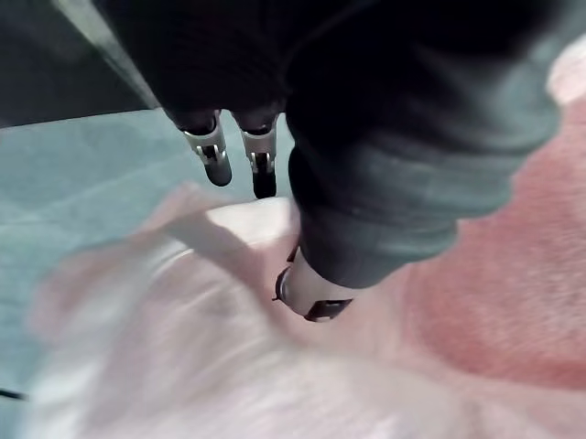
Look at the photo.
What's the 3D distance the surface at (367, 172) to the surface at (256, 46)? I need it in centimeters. 3.9 cm.
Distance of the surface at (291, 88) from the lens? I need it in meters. 0.062 m.
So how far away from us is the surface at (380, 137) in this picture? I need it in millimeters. 53 mm.
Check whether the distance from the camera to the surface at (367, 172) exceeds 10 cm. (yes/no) No.
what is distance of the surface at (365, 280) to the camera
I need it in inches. 3.2 in.
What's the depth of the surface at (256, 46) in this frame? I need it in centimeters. 6.4 cm.
